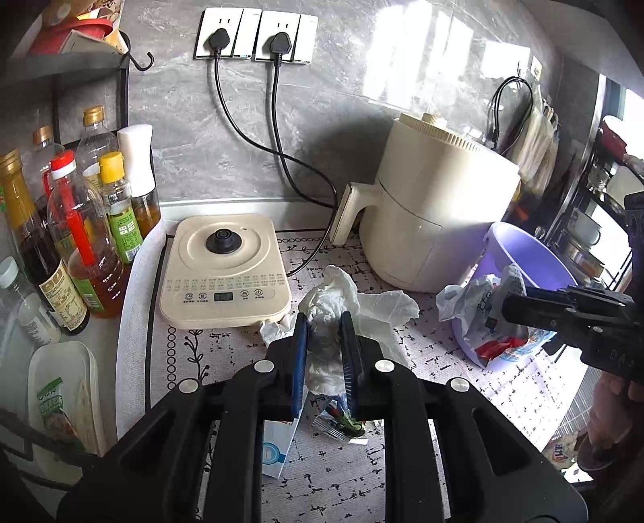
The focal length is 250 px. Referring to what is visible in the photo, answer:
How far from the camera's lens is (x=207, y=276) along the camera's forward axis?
305mm

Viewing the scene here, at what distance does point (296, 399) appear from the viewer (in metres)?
0.07

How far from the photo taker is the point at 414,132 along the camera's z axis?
11.03 inches

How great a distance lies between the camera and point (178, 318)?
0.24m

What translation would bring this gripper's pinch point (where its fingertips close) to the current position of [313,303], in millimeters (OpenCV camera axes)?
(-3, -13, -13)

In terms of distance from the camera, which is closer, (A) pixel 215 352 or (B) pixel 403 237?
(A) pixel 215 352

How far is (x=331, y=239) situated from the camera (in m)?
0.42

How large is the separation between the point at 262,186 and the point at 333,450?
413 millimetres

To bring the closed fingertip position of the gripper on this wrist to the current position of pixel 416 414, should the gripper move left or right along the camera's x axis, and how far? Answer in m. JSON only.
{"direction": "right", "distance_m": 0.026}

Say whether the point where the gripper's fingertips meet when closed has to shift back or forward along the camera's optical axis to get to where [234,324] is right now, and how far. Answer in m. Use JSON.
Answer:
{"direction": "forward", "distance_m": 0.138}

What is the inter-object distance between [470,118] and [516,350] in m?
0.50

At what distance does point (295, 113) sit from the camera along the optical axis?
35.4cm

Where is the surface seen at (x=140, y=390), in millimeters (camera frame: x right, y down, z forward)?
(-196, 144, 186)

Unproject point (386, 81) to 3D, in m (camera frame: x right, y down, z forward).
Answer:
(0.116, -0.315, 0.350)

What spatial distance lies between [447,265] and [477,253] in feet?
0.19

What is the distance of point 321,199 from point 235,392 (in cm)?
43.8

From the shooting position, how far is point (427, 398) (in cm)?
6.6

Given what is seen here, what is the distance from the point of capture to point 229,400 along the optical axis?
6.2 cm

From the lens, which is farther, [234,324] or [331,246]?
[331,246]

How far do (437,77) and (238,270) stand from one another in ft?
1.68

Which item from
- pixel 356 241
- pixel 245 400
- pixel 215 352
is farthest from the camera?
pixel 356 241

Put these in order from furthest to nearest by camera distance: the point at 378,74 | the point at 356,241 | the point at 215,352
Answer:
1. the point at 356,241
2. the point at 378,74
3. the point at 215,352

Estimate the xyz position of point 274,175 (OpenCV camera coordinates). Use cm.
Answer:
(-8.4, -14.7, 41.8)

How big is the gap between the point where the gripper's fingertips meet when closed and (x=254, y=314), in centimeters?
16.7

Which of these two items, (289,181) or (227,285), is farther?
(289,181)

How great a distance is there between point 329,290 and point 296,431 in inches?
6.99

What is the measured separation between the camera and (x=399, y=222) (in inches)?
13.22
